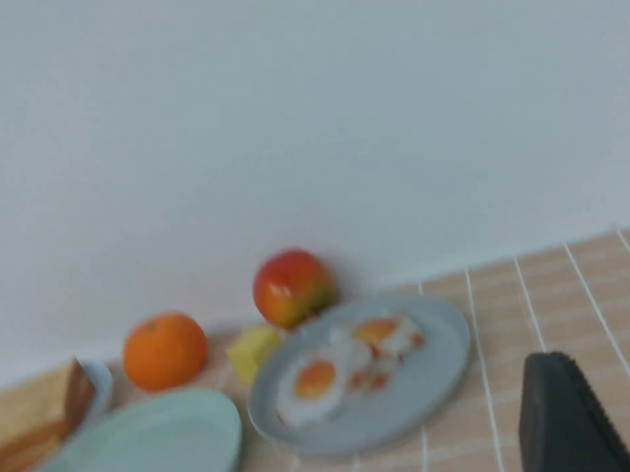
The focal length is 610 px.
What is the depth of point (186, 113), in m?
0.565
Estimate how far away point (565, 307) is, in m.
0.502
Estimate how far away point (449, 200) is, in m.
0.582
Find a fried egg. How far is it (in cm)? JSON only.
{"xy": [327, 375], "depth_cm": 48.5}
